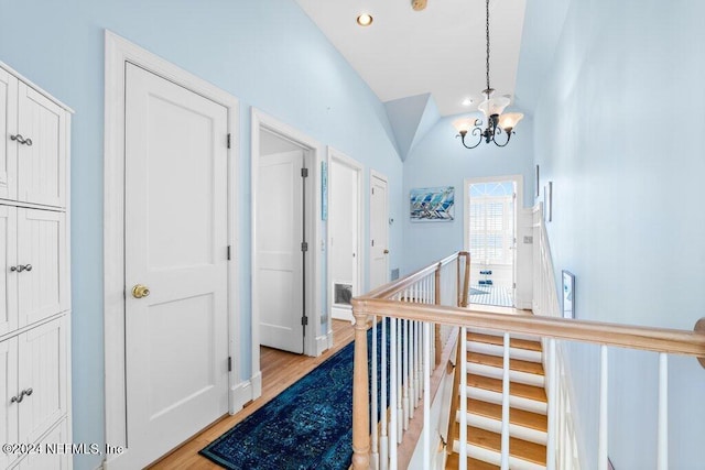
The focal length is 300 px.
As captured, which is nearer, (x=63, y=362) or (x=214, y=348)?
(x=63, y=362)

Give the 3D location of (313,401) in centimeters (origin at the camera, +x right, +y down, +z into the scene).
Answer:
(-28, 120, 214)

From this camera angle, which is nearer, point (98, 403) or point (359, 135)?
point (98, 403)

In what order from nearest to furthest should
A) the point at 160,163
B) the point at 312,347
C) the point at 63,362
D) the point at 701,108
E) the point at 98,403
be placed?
the point at 701,108 → the point at 63,362 → the point at 98,403 → the point at 160,163 → the point at 312,347

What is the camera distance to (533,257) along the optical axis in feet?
14.9

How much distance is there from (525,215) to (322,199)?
3.52 metres

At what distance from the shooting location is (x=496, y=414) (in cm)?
311

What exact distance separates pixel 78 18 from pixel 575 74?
2976 millimetres

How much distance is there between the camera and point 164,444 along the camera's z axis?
5.34 ft

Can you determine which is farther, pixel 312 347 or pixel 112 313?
pixel 312 347

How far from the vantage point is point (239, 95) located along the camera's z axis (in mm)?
2096

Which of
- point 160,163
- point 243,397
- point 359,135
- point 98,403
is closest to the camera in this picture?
point 98,403

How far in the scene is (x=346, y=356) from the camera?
9.65ft

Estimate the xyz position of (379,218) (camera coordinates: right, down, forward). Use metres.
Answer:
(0.42, -0.25, 4.55)

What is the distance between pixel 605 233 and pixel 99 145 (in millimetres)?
2509

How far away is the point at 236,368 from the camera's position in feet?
6.66

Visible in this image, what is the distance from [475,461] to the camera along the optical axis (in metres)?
2.91

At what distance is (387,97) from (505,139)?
7.28 ft

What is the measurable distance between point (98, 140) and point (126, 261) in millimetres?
577

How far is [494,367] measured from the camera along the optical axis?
355cm

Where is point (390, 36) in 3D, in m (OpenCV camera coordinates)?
(0.40, -2.11, 3.14)

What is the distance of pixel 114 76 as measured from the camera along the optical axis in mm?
1401

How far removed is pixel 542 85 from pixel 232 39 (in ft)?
12.0
